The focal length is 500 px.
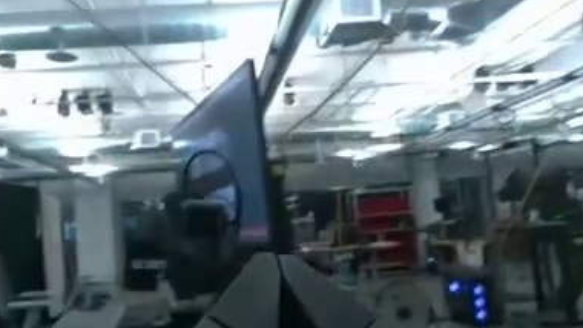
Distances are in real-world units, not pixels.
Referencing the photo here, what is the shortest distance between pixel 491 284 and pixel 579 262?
0.745 metres

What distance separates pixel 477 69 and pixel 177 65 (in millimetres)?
3197

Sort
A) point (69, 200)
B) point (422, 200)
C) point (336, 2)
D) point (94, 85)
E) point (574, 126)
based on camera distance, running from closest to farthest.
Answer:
point (336, 2) < point (69, 200) < point (94, 85) < point (422, 200) < point (574, 126)

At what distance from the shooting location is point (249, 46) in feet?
16.095

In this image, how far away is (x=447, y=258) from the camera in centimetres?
522.0

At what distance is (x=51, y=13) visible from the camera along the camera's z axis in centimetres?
412.5

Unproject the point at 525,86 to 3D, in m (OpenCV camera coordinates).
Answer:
(2.475, -0.819, 5.700)

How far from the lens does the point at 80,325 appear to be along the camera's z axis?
1183 mm

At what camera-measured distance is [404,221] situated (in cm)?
531.5

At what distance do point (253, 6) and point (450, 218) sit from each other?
9.593 ft

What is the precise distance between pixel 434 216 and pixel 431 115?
44.29 inches

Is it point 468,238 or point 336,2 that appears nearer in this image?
point 336,2

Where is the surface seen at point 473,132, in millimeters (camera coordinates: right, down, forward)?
(1968, -335, 5761)

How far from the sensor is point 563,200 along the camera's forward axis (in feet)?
16.120

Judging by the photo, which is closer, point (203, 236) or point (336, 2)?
point (203, 236)

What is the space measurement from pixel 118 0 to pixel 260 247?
4080 mm

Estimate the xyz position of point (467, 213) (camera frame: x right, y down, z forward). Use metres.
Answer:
(1.790, 0.525, 5.365)

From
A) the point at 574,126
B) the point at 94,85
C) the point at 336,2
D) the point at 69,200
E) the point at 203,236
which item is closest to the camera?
the point at 203,236

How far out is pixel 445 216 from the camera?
5366 mm

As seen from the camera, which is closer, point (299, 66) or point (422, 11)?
point (422, 11)

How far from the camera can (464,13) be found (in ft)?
16.243

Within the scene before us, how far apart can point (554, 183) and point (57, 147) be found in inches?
195.19

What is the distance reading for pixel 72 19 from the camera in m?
4.224
